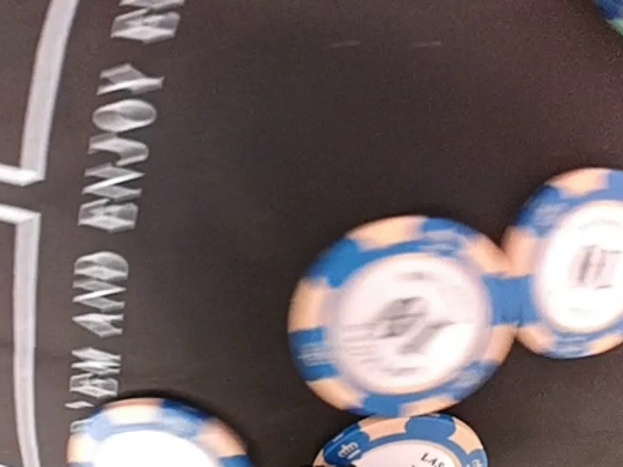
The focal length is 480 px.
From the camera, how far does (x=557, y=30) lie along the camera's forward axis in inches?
2.91

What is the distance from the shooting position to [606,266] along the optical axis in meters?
0.084

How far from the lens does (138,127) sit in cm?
7.6

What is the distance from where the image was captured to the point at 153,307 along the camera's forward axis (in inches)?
3.31

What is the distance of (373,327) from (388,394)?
15 mm

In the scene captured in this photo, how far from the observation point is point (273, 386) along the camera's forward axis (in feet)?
0.290

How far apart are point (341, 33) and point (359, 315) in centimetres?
4.9

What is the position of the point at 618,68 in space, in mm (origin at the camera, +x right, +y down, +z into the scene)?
(59, -32, 76)

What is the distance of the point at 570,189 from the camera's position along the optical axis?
0.080 m

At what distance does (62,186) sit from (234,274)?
0.035 metres

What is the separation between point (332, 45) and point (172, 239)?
0.140 feet

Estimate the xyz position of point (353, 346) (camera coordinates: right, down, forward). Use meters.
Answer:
(0.008, 0.021, 0.085)

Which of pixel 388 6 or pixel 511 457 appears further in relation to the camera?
pixel 511 457

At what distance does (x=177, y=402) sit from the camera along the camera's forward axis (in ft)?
0.293

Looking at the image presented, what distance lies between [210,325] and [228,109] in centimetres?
3.9

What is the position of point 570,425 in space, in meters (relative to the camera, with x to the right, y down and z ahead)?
(0.060, 0.045, 0.094)

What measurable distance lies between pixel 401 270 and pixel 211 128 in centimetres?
4.0

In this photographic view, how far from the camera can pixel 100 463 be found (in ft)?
0.302

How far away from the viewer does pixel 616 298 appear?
3.38 inches
